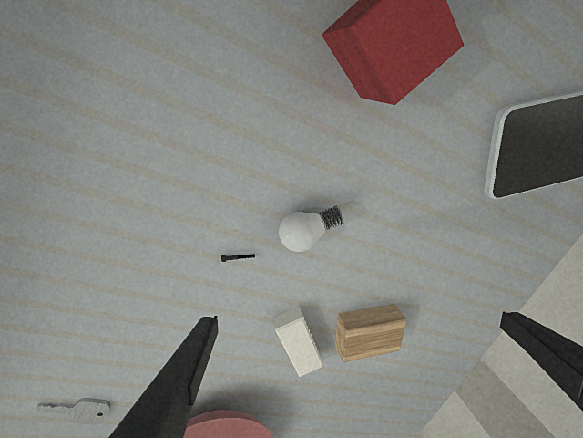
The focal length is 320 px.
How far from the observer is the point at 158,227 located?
20.1 centimetres

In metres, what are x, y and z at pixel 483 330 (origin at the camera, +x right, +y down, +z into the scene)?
(0.200, 0.116, 0.331)

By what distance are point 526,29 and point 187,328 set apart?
12.16 inches

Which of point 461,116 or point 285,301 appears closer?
point 461,116

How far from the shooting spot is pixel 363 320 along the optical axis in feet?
0.860

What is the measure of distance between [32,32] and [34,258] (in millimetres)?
124

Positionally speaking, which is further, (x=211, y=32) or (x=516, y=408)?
(x=516, y=408)

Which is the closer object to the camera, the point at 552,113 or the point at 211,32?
the point at 211,32

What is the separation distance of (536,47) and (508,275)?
19.6 cm

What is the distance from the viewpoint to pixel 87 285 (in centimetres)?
20.6

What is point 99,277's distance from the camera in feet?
0.677

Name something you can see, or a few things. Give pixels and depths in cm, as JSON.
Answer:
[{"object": "key", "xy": [80, 410], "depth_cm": 24.5}, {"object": "bolt", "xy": [236, 257], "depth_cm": 22.0}, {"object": "bulb", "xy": [308, 227], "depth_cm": 20.0}, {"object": "block", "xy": [393, 45], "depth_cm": 14.6}, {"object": "phone", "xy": [536, 145], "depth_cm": 23.4}]

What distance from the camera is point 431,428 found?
2.240 meters

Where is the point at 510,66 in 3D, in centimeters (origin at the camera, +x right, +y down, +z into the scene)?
(14.6, -10.2, 21.1)

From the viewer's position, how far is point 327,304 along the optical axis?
26.3 centimetres

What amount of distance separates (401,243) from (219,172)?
0.499ft

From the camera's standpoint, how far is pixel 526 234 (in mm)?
285

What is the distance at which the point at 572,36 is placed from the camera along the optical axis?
0.213 metres
